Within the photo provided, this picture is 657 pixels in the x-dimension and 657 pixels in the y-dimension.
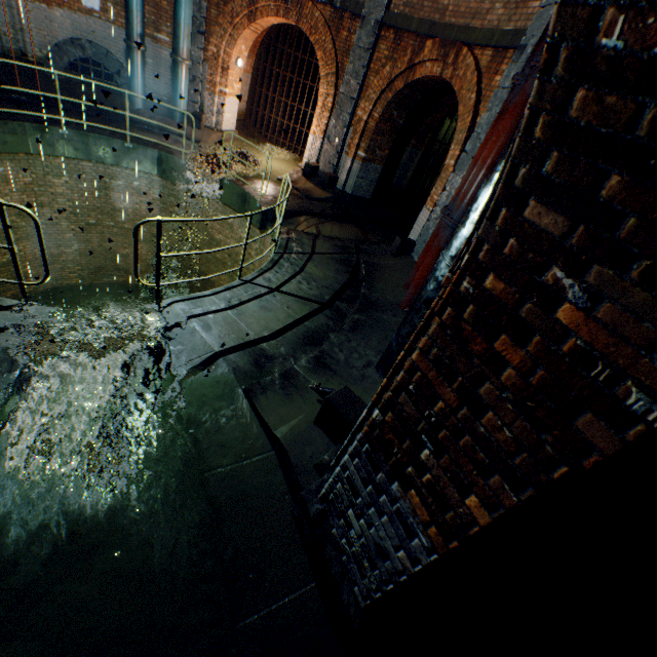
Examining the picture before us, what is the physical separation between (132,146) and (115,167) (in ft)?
3.25

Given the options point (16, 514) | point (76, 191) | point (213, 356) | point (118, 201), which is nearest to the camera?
point (16, 514)

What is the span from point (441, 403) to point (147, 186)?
11.6 m

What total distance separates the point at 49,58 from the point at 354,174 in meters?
9.59

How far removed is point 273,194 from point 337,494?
29.6 ft

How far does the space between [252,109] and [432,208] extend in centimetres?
1118

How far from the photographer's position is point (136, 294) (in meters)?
12.5

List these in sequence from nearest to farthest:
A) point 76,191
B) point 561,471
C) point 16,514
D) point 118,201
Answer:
point 561,471 → point 16,514 → point 76,191 → point 118,201

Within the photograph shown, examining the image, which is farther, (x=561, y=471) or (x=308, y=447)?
(x=308, y=447)

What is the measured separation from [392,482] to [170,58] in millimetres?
13816

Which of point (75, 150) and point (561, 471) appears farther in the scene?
point (75, 150)

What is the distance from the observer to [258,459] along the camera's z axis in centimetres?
343

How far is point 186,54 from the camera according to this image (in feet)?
34.1

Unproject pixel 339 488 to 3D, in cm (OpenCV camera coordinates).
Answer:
(9, 127, 262)

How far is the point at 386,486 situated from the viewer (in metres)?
2.12

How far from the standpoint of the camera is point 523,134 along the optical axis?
1.06m

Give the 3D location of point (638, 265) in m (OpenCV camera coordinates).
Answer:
(0.85, -0.17, 0.90)

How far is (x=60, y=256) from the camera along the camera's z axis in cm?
1044

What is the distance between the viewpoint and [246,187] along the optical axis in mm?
9461

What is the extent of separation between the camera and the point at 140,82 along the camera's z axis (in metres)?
10.6

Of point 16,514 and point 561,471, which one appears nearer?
point 561,471

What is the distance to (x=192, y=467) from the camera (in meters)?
3.32

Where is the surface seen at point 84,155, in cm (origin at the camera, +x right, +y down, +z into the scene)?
(-665, -472, 896)
